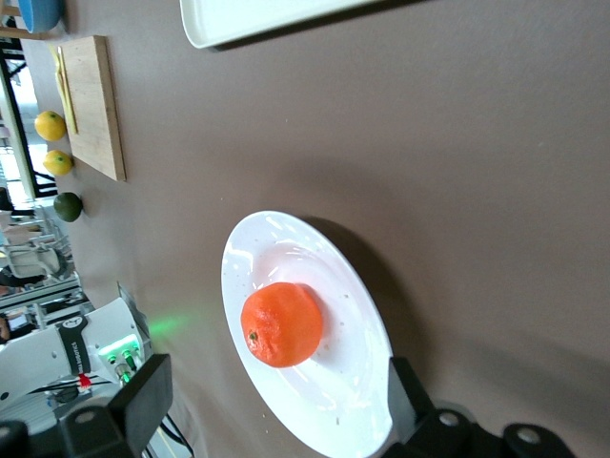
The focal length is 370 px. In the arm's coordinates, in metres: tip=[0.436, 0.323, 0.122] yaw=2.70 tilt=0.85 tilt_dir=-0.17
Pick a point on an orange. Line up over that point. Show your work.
Orange: pixel (280, 315)
Going straight down, the gripper lands at: (431, 277)
Offset right in the image ≈ -0.102 m
Offset up in the image ≈ -0.054 m
Image right, in the arm's axes = (cos(yaw), sin(yaw)) = (cos(2.70), sin(2.70)) = (-0.904, 0.427)
Image up, in the arm's axes = (-sin(yaw), cos(yaw)) = (-0.427, -0.904)
Move = offset right · image right + offset up · image up = -0.102 · (-0.904, 0.427) + (-0.054) · (-0.427, -0.904) = (0.115, 0.005) m
Goal = tip + move = (0.436, 0.323) + (0.115, 0.005) = (0.551, 0.328) m
Distance to move = √(0.115² + 0.005²) = 0.115 m
Lined up to begin with (within 0.02 m)? 0.115 ≥ 0.02, so no
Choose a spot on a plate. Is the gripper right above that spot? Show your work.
Plate: pixel (329, 398)
Going straight down, the gripper lands at: (431, 277)
Offset right in the image ≈ -0.081 m
Offset up in the image ≈ -0.149 m
Image right, in the arm's axes = (cos(yaw), sin(yaw)) = (cos(2.70), sin(2.70)) = (-0.904, 0.427)
Image up, in the arm's axes = (-sin(yaw), cos(yaw)) = (-0.427, -0.904)
Move = offset right · image right + offset up · image up = -0.081 · (-0.904, 0.427) + (-0.149) · (-0.427, -0.904) = (0.137, 0.100) m
Goal = tip + move = (0.436, 0.323) + (0.137, 0.100) = (0.573, 0.423) m
Distance to move = √(0.137² + 0.100²) = 0.170 m
Lined up (within 0.02 m)? 0.170 ≥ 0.02, so no
